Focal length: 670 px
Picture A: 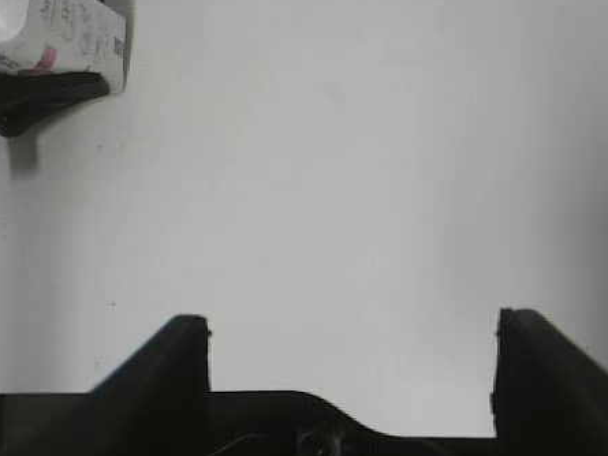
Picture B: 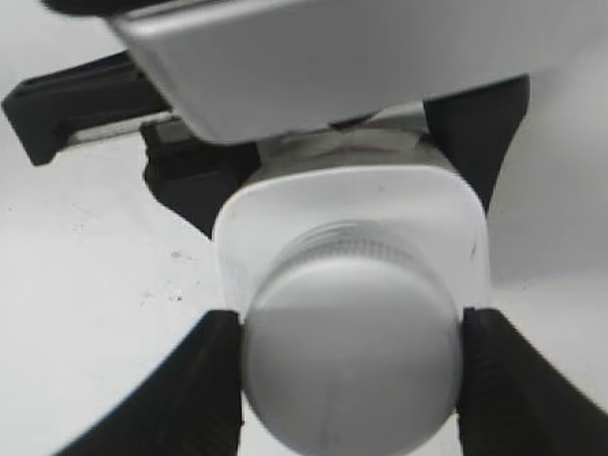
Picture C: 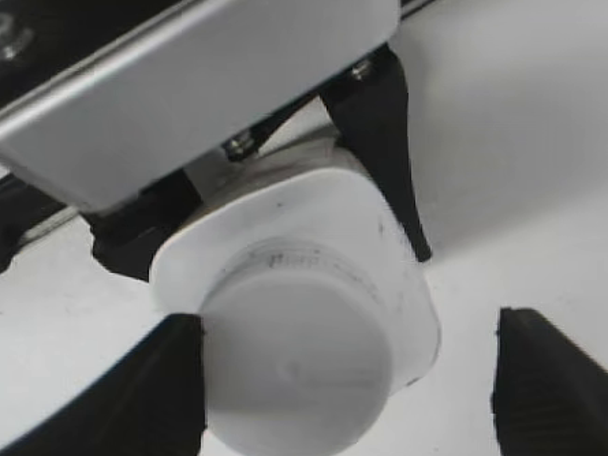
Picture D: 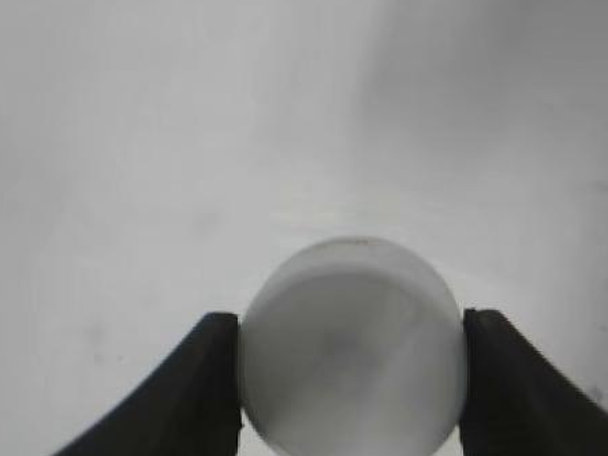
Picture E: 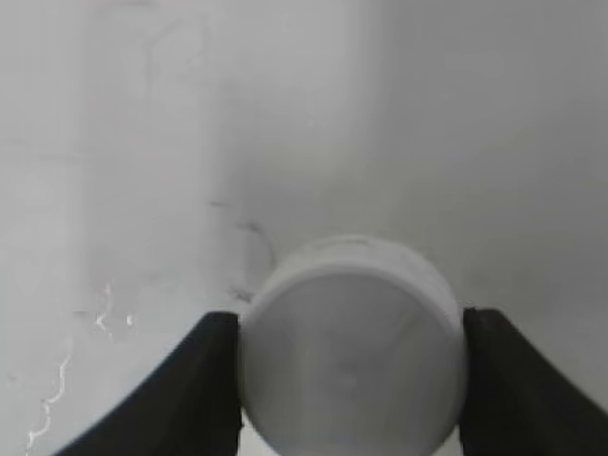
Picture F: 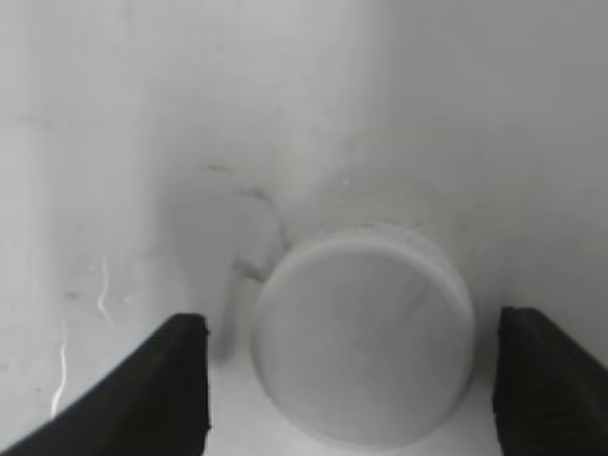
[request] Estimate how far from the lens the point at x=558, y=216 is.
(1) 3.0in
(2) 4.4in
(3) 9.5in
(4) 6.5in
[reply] (2)
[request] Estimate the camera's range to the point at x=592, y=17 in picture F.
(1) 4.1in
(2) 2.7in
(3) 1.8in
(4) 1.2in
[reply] (1)
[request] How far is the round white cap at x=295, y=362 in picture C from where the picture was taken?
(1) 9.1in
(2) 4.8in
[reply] (2)
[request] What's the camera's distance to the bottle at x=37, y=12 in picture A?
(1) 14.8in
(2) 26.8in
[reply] (1)
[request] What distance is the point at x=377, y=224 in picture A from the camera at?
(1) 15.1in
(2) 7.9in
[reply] (1)
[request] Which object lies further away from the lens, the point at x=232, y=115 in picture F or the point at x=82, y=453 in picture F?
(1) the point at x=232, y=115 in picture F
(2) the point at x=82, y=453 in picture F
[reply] (1)
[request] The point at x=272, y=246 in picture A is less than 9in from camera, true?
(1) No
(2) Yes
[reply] (1)
